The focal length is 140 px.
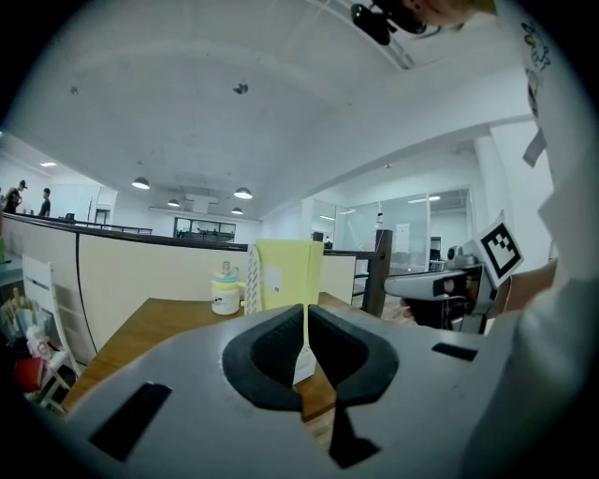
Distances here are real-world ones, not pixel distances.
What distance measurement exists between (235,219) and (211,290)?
5438 mm

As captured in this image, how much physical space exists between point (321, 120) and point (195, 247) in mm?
3176

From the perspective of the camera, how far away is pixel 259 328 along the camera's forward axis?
0.225ft

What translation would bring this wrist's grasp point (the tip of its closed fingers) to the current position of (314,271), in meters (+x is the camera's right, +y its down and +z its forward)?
(0.013, 0.008, 0.144)

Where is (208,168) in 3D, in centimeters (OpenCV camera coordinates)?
(-300.8, -222.7, 376.2)

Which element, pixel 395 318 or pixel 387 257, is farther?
pixel 395 318

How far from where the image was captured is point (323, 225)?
4149mm

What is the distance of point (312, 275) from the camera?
0.252 metres

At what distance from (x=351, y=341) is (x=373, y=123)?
237.5cm

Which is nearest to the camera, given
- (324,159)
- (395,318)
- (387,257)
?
(387,257)

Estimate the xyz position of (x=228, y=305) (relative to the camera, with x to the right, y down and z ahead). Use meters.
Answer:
(-0.292, 0.268, 0.493)

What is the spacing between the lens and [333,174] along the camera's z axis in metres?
2.204

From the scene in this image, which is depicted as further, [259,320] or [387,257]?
[387,257]

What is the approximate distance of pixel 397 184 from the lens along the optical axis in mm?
2927

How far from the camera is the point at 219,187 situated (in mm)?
4851

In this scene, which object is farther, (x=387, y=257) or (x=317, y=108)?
(x=317, y=108)

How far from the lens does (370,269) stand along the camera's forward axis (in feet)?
4.323

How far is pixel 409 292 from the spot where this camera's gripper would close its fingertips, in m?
0.122

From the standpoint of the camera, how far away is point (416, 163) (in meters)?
2.393

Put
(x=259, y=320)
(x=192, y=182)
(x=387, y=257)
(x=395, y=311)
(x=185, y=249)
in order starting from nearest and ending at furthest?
(x=259, y=320) → (x=185, y=249) → (x=387, y=257) → (x=395, y=311) → (x=192, y=182)

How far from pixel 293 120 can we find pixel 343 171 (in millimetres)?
1658

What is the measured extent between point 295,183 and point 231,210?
3.379 m

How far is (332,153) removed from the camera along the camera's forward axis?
2.248 metres

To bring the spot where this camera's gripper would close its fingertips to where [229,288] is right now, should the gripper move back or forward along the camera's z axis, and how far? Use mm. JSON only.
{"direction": "forward", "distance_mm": 394}

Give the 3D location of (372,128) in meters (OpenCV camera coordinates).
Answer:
(0.963, -1.501, 1.521)

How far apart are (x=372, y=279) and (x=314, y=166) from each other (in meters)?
2.437

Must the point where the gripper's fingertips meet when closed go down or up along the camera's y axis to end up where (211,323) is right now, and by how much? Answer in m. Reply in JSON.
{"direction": "down", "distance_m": 0.256}
